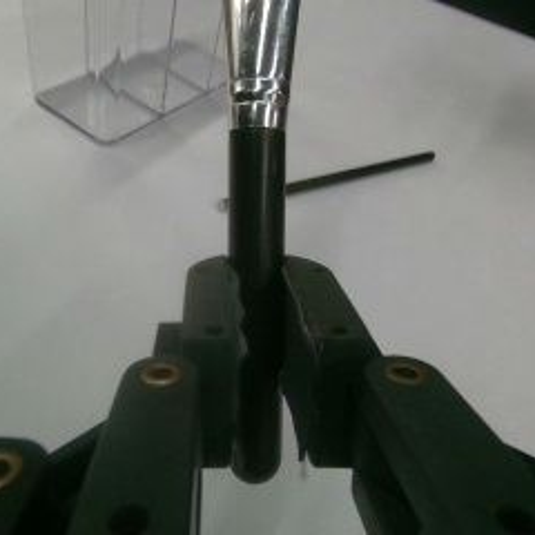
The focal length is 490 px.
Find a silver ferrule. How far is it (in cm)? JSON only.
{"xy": [257, 74], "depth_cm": 8.4}
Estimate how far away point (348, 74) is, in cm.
34.6
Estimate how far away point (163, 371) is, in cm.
6.9
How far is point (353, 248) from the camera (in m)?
0.230
